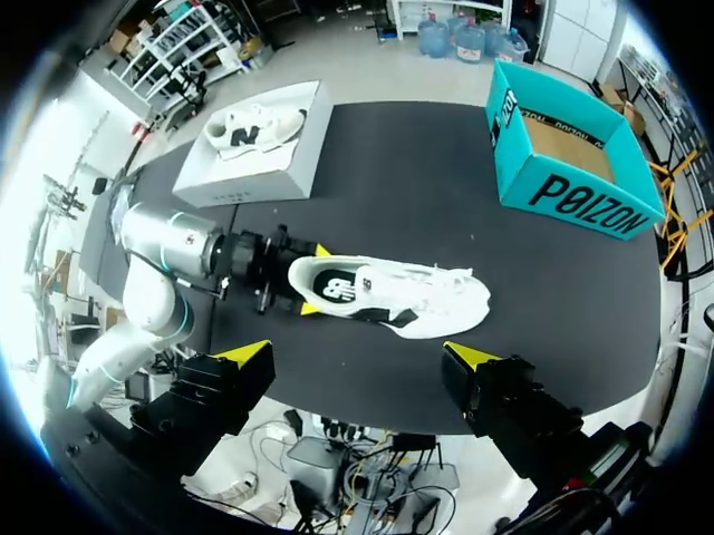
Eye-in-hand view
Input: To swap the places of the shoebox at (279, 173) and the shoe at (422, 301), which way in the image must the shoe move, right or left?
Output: Left.
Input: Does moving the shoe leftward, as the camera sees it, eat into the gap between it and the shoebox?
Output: Yes.
